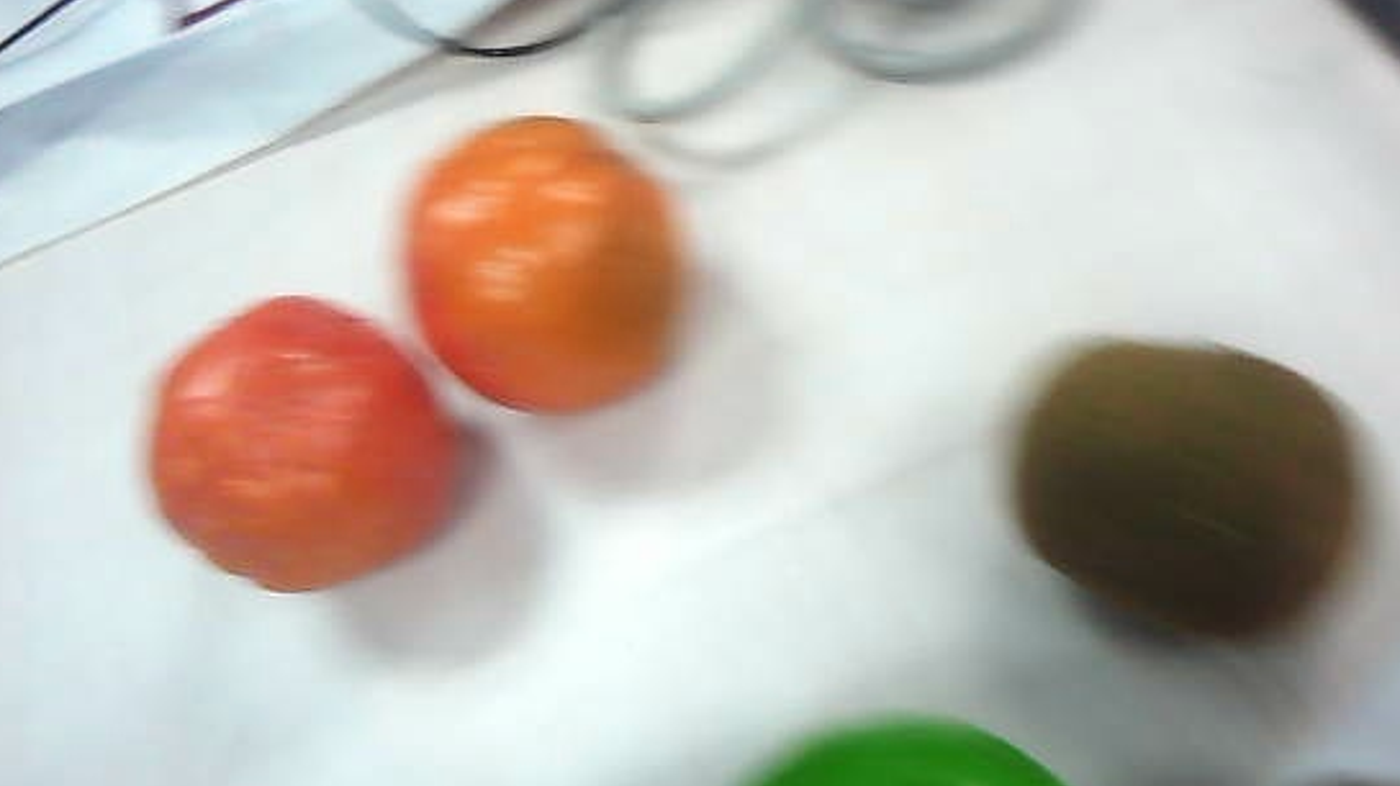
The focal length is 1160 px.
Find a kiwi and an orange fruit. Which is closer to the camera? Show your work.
Kiwi: at (1185, 471), depth ≈ 22.4 cm
Orange fruit: at (545, 273), depth ≈ 27.9 cm
Comparison: 22.4 < 27.9
Closer: kiwi
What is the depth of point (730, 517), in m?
0.31
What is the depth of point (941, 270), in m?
0.32
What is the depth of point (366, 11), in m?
0.41
